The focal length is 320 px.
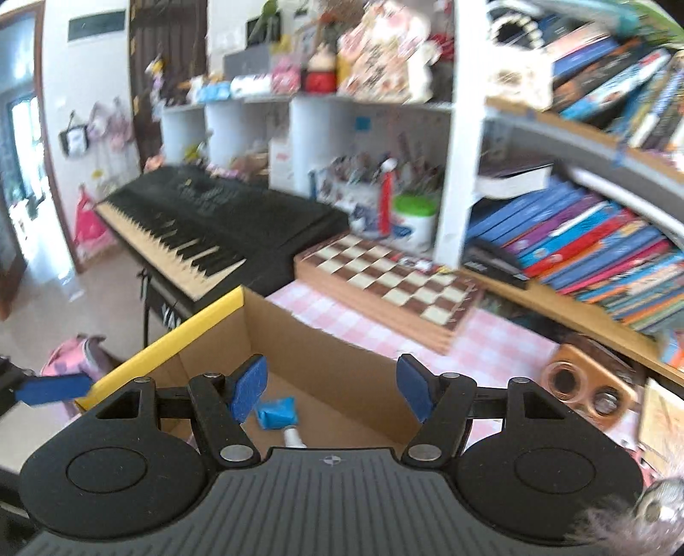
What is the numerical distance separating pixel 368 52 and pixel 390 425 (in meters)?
0.521

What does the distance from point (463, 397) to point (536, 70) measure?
452 mm

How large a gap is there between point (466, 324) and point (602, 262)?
272 mm

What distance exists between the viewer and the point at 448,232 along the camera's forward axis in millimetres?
483

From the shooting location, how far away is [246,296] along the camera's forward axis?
0.330 metres

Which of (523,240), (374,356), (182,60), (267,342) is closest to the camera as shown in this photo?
(374,356)

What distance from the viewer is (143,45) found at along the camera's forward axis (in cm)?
136.2

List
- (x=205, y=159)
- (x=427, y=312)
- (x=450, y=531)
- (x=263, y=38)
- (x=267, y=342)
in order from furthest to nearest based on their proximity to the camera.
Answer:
(x=205, y=159) > (x=263, y=38) > (x=427, y=312) > (x=267, y=342) > (x=450, y=531)

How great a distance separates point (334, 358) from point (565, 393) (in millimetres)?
296

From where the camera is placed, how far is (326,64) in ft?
1.746

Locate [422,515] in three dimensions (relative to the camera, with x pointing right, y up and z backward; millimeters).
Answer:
(15, -38, -41)

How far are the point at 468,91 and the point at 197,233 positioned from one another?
0.590 metres

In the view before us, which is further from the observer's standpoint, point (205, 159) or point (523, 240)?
point (205, 159)

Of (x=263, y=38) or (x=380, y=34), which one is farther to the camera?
(x=263, y=38)

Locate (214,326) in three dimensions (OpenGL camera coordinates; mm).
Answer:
(-119, -42, -311)

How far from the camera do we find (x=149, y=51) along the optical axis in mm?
1340

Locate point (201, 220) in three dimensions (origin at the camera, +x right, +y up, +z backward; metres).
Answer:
(-0.289, 0.143, -0.663)

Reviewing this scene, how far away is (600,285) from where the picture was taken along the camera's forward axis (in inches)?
15.74

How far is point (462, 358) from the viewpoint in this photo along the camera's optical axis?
0.401 meters

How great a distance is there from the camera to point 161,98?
4.732 feet

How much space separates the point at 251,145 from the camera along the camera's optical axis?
1007 mm

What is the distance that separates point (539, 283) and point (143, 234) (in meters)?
0.868

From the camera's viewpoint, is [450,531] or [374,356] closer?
[450,531]
